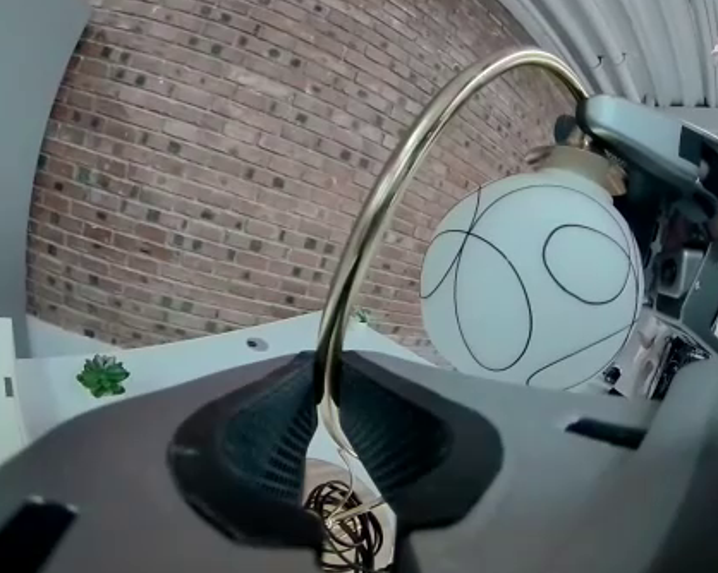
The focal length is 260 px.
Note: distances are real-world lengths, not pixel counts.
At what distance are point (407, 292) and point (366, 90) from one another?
2.985ft

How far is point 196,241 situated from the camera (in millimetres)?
773

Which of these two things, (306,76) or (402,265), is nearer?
(306,76)

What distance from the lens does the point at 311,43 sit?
636 mm

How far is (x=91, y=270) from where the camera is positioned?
64.6cm

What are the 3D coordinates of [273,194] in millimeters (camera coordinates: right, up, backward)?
(-292, 312, -818)

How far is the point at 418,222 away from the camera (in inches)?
44.35

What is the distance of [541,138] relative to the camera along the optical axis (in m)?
1.311

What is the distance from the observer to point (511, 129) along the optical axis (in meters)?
1.168

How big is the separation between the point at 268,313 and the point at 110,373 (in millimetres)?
726

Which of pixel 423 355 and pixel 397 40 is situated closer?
pixel 397 40

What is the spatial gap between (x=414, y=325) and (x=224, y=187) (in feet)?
3.607

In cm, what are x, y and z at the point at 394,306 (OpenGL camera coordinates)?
(16.7, -9.6, -126.1)

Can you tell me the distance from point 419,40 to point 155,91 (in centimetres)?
105.6

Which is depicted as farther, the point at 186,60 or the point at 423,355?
the point at 423,355

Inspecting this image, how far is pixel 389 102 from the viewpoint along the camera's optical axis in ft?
2.769

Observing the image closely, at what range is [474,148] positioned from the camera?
3.628ft

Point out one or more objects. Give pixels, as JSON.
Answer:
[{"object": "white ball shade", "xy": [531, 285]}]
